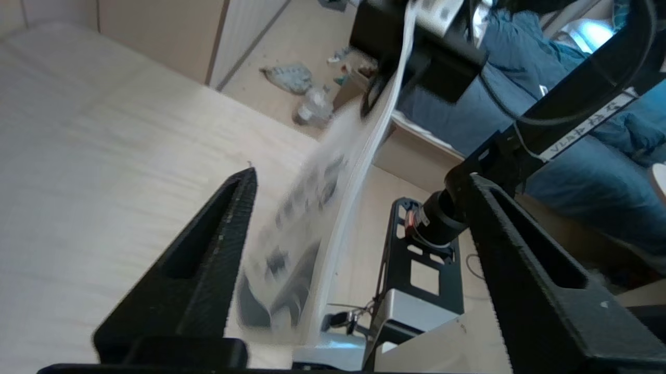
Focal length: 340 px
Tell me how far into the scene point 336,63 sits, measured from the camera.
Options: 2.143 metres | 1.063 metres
2.143 metres
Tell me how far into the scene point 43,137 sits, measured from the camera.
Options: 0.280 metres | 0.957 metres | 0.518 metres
0.280 metres
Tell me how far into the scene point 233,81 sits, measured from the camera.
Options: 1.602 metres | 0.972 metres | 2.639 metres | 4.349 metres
1.602 metres
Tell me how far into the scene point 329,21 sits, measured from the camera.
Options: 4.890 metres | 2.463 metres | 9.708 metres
2.463 metres
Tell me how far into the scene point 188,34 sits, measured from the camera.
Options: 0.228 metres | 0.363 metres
0.363 metres
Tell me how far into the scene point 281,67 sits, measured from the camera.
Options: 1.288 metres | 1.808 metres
1.808 metres
